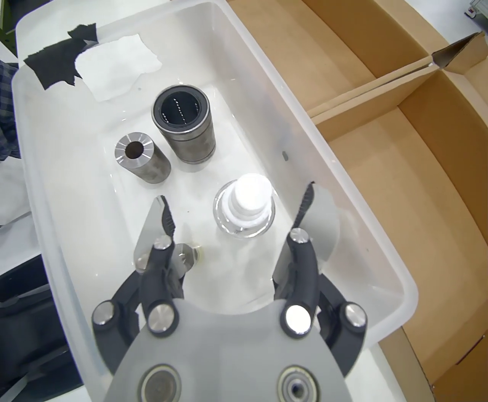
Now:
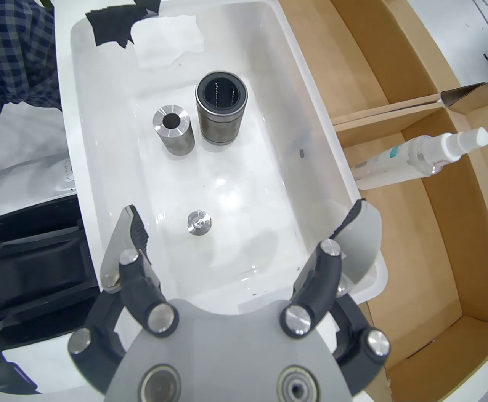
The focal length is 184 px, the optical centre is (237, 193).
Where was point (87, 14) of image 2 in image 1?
[25, 60]
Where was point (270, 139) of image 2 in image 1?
[252, 146]
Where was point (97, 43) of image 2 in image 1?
[45, 87]
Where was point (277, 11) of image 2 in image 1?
[224, 7]
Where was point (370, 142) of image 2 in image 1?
[365, 125]
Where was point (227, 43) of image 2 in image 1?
[183, 56]
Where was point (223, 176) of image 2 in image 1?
[208, 196]
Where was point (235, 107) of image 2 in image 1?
[196, 120]
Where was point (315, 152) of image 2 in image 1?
[297, 151]
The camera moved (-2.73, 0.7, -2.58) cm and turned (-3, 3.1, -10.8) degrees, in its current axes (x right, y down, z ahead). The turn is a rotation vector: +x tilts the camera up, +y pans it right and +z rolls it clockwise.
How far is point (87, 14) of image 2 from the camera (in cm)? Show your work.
In image 1: (25, 60)
Lens distortion: too large to triangulate
Depth ≈ 14.1 cm
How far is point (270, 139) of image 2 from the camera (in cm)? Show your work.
In image 1: (252, 146)
Lens distortion: small
With the camera's turn undone = (252, 146) rotated by (3, -3.1, 10.8) degrees = (252, 139)
Disparity in x = 252 - 270 = -18 px
Pixels from centre = 252 - 237 = 15 px
Depth = (focal length · move right - pixels from centre · move ahead) / disparity = (184 · (-2.73) - 15 · (-2.58)) / (-18) = (-502.32 - (-38.7)) / (-18) = -463.62 / (-18) = 25.8 cm
